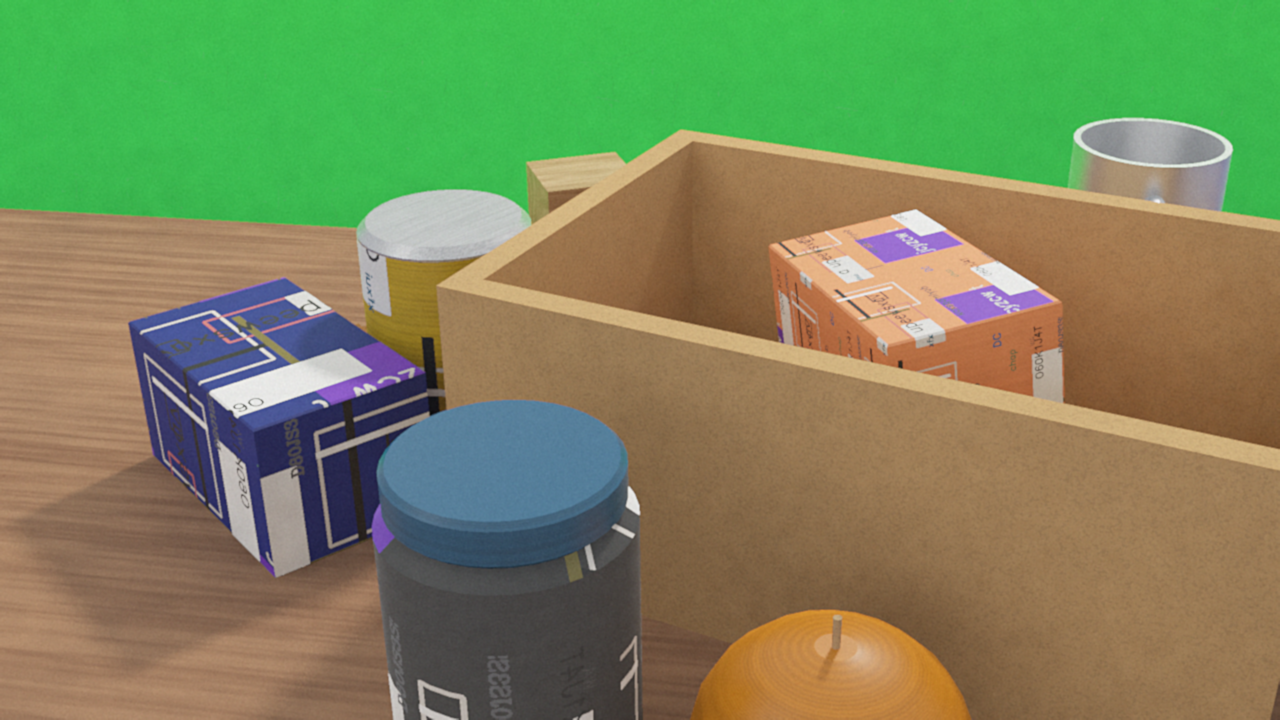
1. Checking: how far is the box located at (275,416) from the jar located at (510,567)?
7.8 inches
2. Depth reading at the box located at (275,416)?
21.9 inches
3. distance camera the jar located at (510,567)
15.4 inches
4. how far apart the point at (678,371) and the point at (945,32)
23.9 inches
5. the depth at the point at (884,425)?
18.5 inches
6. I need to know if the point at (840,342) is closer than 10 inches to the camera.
Nope
